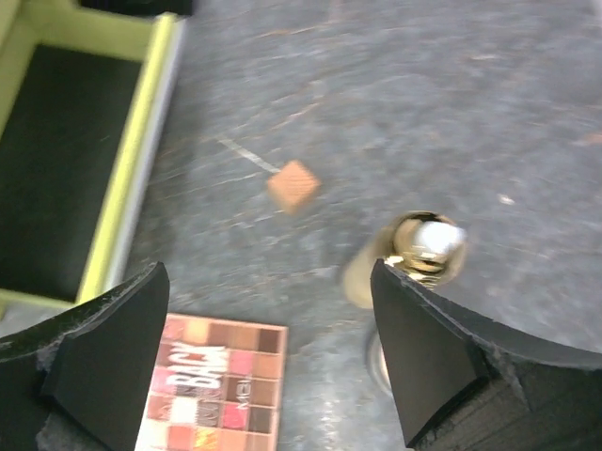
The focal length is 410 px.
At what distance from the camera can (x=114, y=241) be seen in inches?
10.67

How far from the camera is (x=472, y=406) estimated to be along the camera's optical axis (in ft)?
0.255

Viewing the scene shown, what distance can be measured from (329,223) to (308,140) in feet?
0.265

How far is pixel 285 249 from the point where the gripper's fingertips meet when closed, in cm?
19.5

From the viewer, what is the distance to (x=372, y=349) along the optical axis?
0.326 meters

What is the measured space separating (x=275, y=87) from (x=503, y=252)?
0.827ft

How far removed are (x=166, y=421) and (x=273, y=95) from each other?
294mm

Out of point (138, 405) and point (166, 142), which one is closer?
point (138, 405)

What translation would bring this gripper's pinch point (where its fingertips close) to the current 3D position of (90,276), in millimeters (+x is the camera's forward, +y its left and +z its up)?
(110, 127, -17)

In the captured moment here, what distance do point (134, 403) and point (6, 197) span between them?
29.7 cm

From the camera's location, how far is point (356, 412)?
312 millimetres

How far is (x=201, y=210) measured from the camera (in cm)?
34.9

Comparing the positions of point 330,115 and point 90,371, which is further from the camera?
point 330,115

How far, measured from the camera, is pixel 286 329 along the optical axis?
1.053 ft

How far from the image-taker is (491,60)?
0.412 m

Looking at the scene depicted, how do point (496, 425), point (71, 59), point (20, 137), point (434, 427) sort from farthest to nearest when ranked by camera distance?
1. point (71, 59)
2. point (20, 137)
3. point (434, 427)
4. point (496, 425)

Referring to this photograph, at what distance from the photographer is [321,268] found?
0.342 metres

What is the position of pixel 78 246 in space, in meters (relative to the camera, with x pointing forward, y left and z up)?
(0.320, 0.182, -0.017)

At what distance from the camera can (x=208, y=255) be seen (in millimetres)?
338

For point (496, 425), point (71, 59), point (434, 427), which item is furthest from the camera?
point (71, 59)

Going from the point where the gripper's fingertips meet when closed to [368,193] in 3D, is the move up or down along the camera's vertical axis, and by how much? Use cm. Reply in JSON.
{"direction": "up", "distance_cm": 4.6}

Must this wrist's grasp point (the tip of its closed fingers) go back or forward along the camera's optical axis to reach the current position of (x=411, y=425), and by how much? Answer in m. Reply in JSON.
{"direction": "back", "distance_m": 0.039}

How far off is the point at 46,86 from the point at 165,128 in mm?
113

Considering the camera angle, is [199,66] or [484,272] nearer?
[484,272]

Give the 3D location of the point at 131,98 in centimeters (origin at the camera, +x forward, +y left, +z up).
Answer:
(36.1, 15.5, 11.7)

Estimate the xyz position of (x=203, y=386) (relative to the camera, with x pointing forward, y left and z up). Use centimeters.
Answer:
(30.4, 7.4, -12.3)

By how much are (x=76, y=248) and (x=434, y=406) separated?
1.017ft
